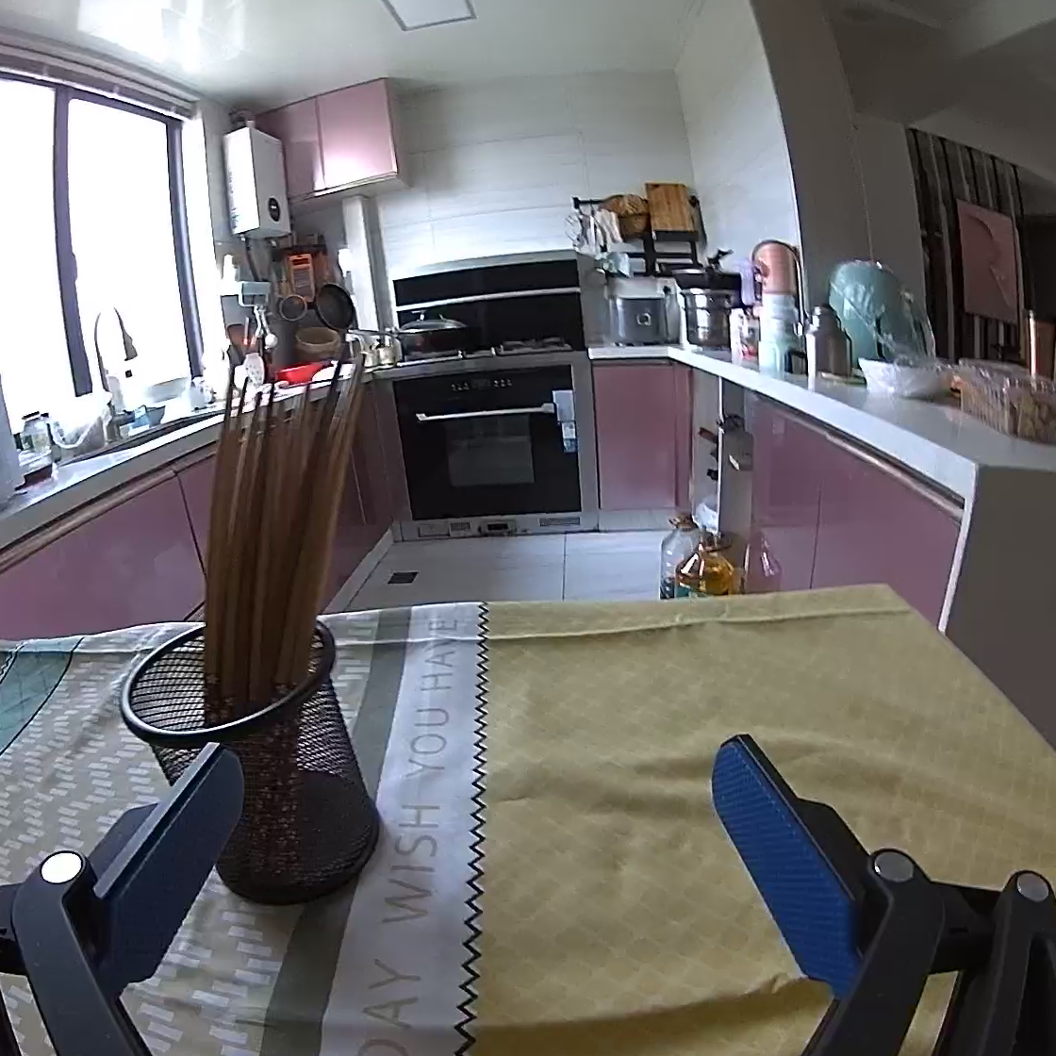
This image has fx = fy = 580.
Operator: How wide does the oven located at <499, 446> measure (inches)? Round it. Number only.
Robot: 32
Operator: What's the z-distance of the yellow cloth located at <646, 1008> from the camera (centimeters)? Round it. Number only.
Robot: 15
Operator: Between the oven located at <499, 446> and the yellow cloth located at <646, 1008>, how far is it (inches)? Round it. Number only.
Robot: 92
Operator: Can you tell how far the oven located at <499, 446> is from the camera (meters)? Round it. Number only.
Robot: 2.38
